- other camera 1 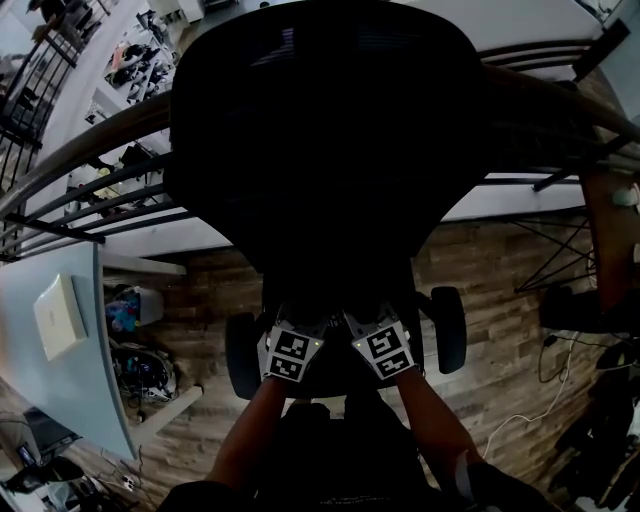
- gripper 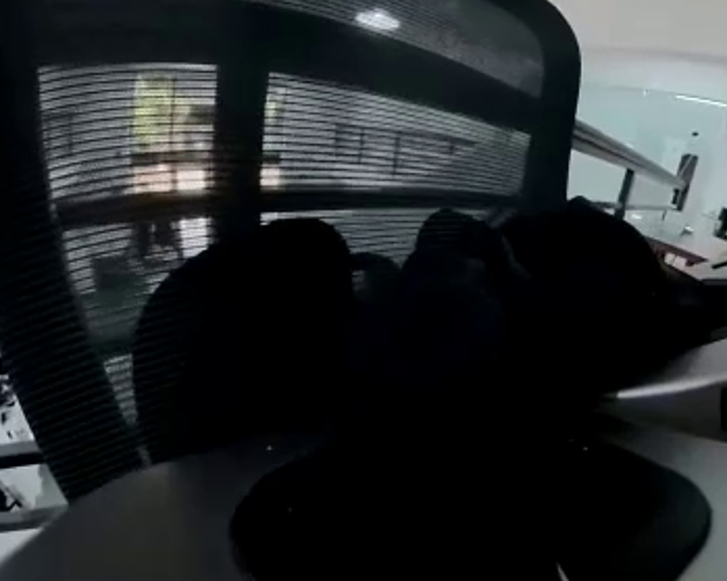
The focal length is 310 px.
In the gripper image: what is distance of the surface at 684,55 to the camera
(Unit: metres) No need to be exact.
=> roughly 1.21 meters
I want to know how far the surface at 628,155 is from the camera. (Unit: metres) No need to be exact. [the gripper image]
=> roughly 0.79 meters
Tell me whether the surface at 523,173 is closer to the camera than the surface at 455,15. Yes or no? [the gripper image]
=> no
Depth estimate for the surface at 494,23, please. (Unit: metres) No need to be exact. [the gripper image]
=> roughly 0.22 meters
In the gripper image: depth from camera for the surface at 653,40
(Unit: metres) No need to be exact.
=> roughly 1.37 meters
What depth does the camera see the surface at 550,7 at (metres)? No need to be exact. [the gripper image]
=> roughly 0.22 meters
